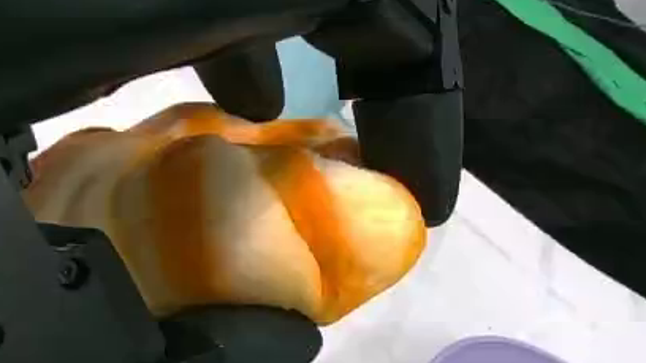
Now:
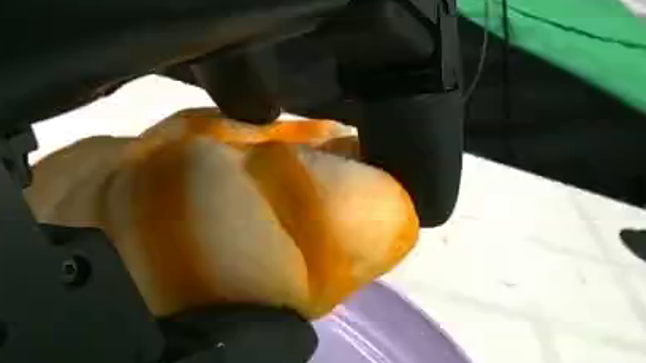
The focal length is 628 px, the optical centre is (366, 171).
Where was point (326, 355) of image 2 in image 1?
out of view
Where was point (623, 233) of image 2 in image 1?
out of view
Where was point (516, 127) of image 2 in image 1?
out of view
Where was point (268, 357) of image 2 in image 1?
on the gripper
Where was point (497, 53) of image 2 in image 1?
out of view
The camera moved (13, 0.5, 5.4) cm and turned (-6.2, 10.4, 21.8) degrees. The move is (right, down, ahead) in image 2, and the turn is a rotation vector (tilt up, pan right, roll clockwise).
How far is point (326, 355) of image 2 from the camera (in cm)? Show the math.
Same point in image 1: out of view, so can't triangulate
Depth by eye ~ 26.9 cm
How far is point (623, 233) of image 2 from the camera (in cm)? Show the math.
Same point in image 1: out of view, so can't triangulate
Depth by eye ~ 51.4 cm
